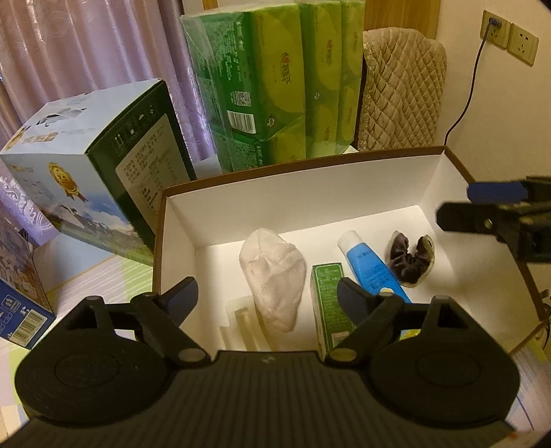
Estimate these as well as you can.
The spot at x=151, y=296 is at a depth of 9.8 centimetres.
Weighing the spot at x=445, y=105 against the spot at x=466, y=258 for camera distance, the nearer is the spot at x=466, y=258.
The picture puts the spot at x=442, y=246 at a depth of 31.2 centimetres.
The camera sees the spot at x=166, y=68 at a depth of 89.2 centimetres.
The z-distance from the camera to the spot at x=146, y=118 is 21.3 centimetres.
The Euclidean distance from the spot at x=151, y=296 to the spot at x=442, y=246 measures 36.0 centimetres.
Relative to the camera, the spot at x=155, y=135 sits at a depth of 23.3 centimetres.
